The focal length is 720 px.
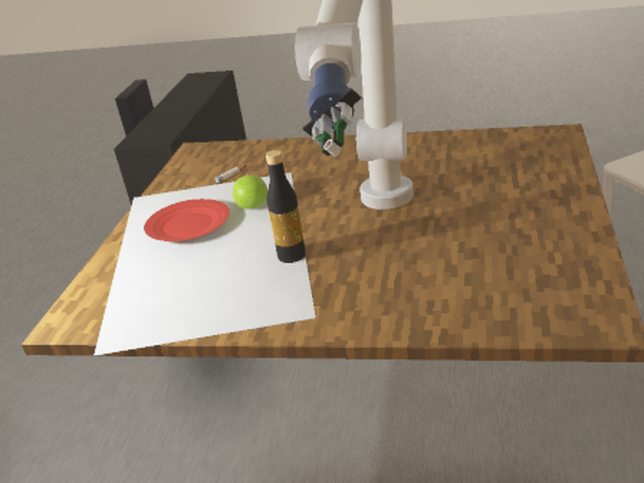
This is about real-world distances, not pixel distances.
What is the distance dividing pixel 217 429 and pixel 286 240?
3.045ft

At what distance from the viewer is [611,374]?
2.138 metres

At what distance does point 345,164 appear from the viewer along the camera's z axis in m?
1.870

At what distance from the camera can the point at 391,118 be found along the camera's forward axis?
1567 mm

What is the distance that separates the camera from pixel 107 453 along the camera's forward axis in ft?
6.989

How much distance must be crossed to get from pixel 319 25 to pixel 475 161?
0.654 m

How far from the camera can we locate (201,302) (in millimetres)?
1406

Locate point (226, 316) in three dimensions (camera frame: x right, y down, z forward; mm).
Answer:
(-179, 141, 1354)

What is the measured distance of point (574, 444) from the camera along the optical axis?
1925mm

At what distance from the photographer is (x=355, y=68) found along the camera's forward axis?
1.279 meters

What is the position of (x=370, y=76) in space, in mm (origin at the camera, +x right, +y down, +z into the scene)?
(101, -345, 1538)

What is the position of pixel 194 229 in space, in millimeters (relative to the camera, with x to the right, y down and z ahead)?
(-290, -27, 1662)

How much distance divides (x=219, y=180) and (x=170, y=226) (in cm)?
23.0

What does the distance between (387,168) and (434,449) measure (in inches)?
33.13

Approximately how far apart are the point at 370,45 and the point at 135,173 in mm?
1332

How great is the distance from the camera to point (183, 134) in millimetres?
2631

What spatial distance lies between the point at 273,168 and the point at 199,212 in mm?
393

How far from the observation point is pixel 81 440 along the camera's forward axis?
7.192ft
